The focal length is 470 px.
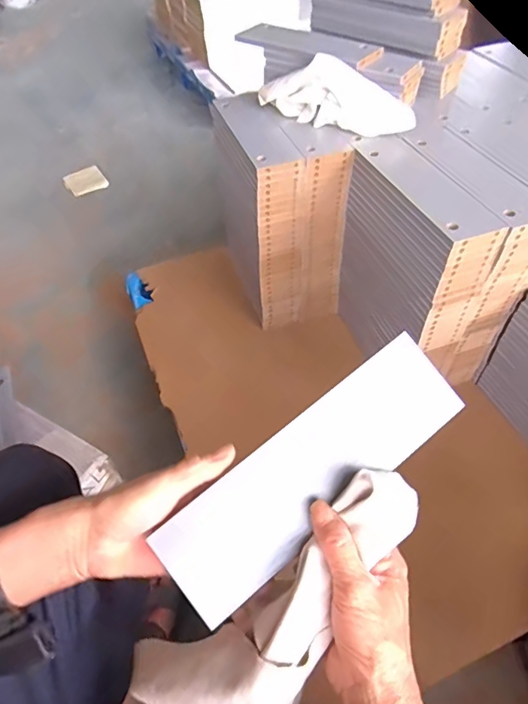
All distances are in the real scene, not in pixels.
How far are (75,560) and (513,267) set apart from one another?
0.634 metres

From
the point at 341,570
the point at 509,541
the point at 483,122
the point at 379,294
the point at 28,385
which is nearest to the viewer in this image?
the point at 341,570

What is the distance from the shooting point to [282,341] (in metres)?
0.973

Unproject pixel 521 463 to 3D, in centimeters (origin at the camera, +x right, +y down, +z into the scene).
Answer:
(38.5, 16.7, 70.2)

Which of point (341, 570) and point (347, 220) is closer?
point (341, 570)

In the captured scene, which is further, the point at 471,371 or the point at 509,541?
the point at 471,371

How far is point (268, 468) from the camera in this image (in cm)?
37.1

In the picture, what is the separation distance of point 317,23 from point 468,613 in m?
1.030

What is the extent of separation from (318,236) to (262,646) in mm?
671

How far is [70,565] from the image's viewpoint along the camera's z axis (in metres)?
0.349

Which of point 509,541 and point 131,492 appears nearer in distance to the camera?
point 131,492

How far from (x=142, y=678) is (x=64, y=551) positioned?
13.2 cm

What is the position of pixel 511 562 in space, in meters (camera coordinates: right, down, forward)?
(0.351, 0.299, 0.668)

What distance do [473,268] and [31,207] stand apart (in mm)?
1707

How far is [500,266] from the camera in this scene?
0.639 meters

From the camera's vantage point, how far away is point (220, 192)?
1194mm

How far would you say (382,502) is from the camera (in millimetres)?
343

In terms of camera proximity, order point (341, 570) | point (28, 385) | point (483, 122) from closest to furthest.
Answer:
point (341, 570) → point (483, 122) → point (28, 385)

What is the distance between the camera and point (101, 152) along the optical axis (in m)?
1.794

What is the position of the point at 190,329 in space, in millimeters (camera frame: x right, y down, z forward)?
(-160, -48, 1023)

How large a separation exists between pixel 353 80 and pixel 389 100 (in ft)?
0.214

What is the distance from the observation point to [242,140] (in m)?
0.883

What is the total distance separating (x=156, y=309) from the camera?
1.061 meters
